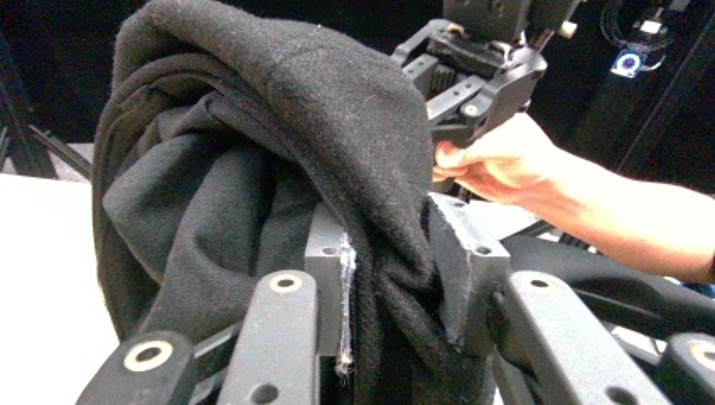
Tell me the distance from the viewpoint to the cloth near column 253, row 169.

12.1 centimeters

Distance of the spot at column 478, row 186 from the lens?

30.1 centimeters

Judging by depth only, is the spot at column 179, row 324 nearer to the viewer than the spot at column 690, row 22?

yep

